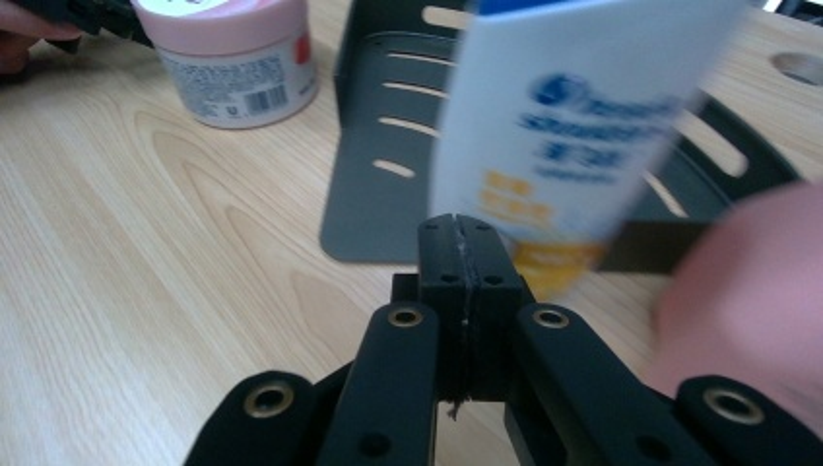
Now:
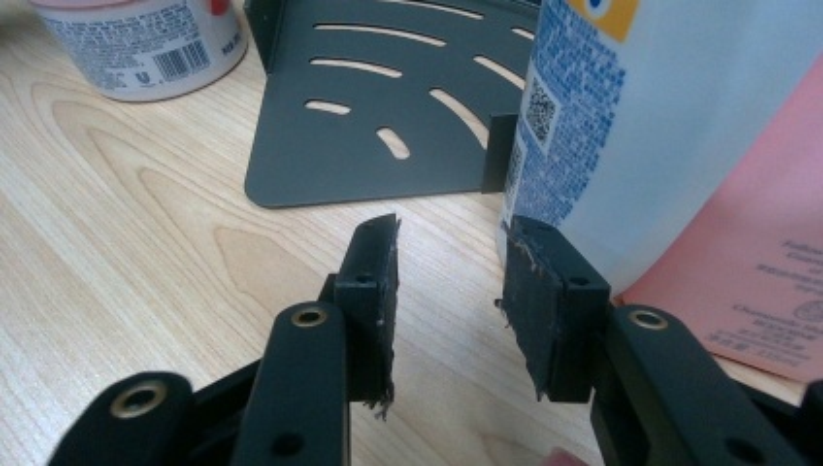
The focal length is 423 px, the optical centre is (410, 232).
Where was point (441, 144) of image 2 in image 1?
hidden
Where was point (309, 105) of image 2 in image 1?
[377, 164]
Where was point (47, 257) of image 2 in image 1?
[151, 281]
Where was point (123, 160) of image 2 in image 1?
[213, 196]
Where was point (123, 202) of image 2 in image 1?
[214, 238]
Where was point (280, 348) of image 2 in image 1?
on the gripper
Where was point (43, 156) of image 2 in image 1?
[146, 184]
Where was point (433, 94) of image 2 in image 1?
hidden
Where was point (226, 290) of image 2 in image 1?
[301, 332]
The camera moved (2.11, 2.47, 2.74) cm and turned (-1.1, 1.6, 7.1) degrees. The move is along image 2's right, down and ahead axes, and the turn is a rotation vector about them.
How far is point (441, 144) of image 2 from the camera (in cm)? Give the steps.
Same point in image 1: hidden, so can't triangulate
Depth ≈ 19.8 cm
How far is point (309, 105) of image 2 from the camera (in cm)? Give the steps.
Same point in image 1: (377, 164)
Lens distortion: small
With the camera's turn undone = (377, 164) rotated by (1.1, -1.6, -7.1) degrees = (356, 161)
Shift in y = 161 - 105 = 56 px
Pixels from centre = 161 - 232 = -71 px
Depth = (focal length * move down - pixels from centre * move ahead) / shift = (423 * 2.47 - (-71) * 2.74) / 56 = (1044.81 - (-194.54)) / 56 = 1239.35 / 56 = 22.1 cm
